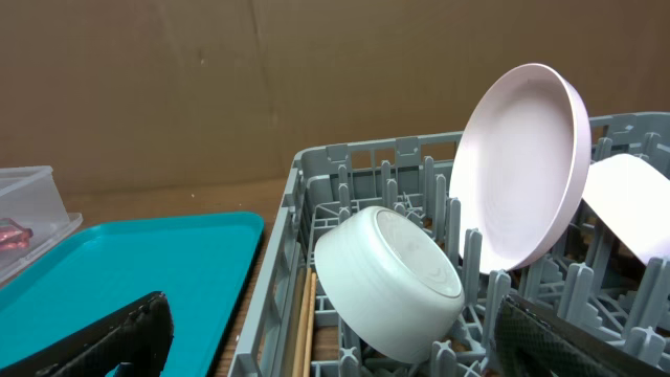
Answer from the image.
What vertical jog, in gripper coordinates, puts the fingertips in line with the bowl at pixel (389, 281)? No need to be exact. 7 cm down.
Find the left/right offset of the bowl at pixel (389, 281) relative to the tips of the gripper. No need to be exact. 3 cm right.
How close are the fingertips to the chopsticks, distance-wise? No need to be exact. 22 cm.
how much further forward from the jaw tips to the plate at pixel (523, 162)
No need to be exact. 21 cm.
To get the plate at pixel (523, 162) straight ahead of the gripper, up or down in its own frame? Down.
